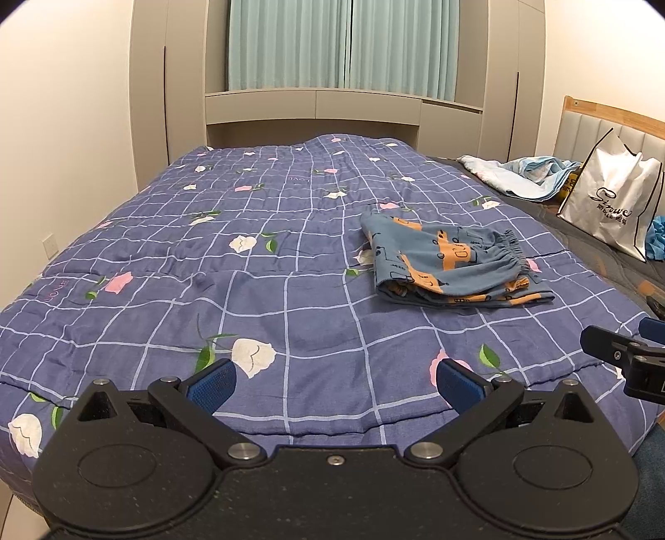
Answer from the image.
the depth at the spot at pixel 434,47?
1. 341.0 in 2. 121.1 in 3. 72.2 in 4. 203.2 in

3. 72.2 in

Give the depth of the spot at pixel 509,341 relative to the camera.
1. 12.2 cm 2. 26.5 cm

2. 26.5 cm

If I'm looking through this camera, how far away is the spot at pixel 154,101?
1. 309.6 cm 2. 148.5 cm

2. 148.5 cm

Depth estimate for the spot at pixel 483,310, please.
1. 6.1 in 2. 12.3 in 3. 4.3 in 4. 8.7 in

2. 12.3 in

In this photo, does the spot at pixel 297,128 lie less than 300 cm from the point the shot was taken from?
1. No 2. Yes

2. Yes

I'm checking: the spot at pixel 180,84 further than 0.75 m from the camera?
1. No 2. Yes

2. Yes

